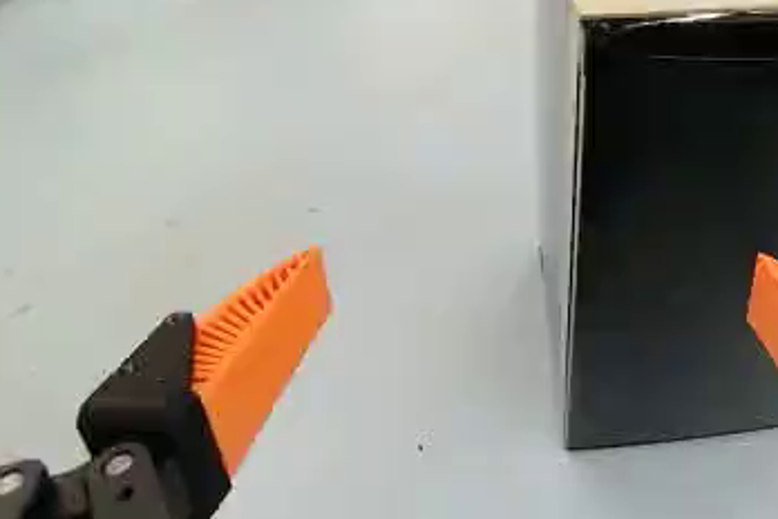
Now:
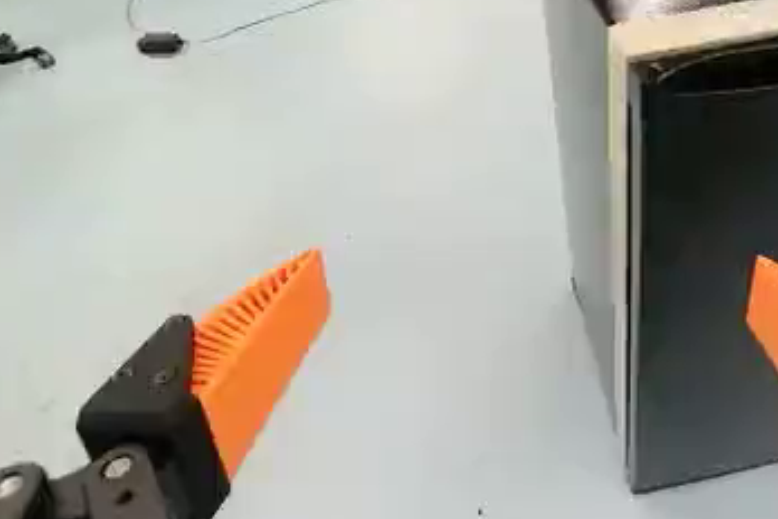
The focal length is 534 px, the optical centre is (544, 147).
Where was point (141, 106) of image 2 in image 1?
[150, 37]
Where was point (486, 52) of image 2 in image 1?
[491, 25]
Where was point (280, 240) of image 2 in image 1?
[267, 179]
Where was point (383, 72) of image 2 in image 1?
[388, 33]
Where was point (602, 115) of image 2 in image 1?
[564, 75]
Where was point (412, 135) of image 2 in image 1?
[408, 96]
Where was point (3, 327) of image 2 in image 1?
out of view
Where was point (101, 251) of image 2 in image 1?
[95, 169]
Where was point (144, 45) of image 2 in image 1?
out of view
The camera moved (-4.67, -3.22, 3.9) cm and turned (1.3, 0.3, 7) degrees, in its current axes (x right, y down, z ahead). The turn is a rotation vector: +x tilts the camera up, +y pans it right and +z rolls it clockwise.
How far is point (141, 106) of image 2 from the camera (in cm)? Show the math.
In image 1: (150, 37)
Lens distortion: small
Without the rotation = (150, 37) rotated by (-1.3, -0.3, -7) degrees = (137, 98)
Parallax in y = 98 − 106 = -8 px, too small to triangulate
Depth by eye ≈ 202.5 cm
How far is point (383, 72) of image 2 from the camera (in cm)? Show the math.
In image 1: (388, 33)
Lens distortion: small
Without the rotation = (388, 33) rotated by (-1.3, -0.3, -7) degrees = (374, 65)
Parallax in x = 374 − 383 = -9 px, too small to triangulate
Depth by eye ≈ 203.7 cm
